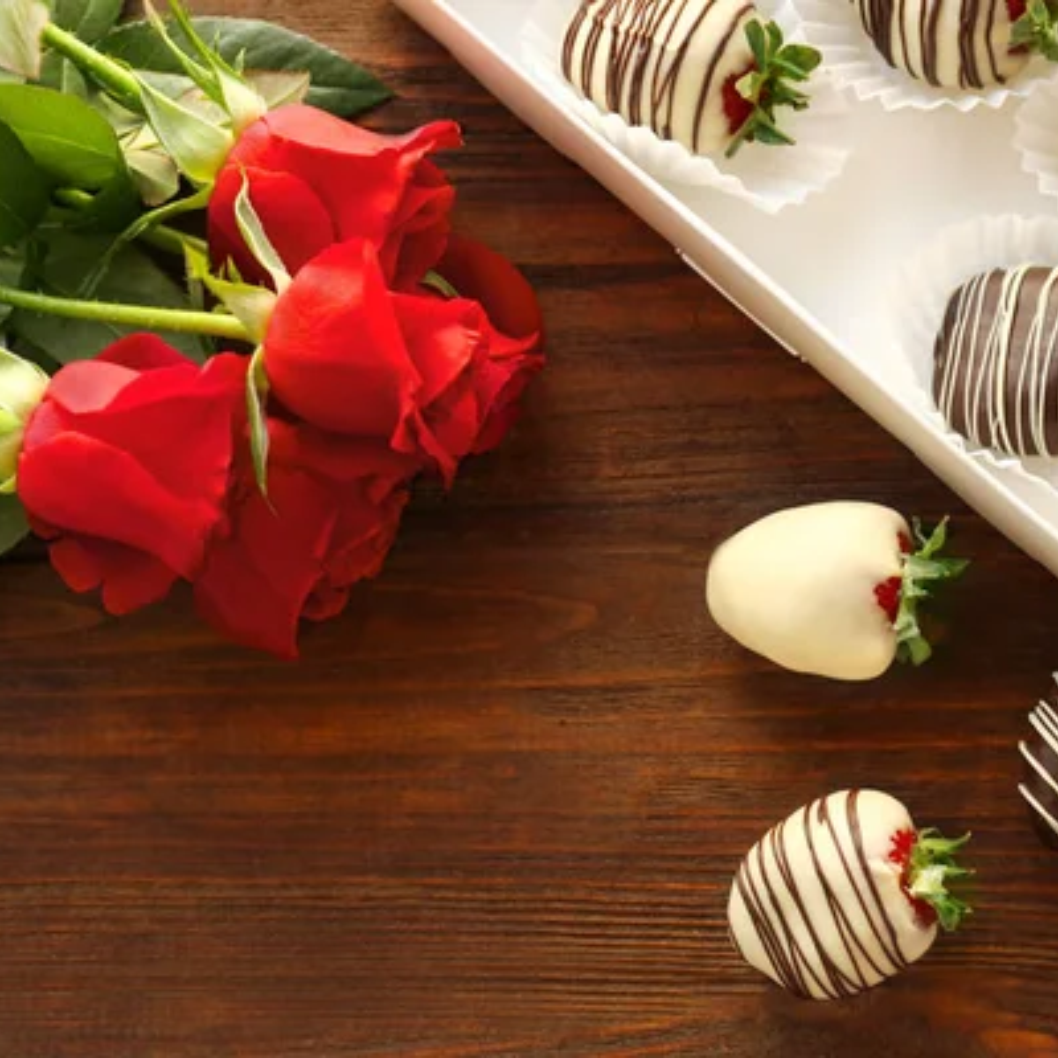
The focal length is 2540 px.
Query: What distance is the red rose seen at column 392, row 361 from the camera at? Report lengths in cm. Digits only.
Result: 42.8
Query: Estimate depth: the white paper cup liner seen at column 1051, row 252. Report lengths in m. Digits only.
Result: 0.493
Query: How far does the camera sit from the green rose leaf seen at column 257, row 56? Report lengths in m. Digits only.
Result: 0.499
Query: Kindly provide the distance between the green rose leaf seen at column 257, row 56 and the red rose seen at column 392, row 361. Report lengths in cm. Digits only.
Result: 10.1
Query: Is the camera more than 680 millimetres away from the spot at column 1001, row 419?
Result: No.
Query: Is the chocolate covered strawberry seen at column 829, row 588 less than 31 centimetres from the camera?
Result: No.
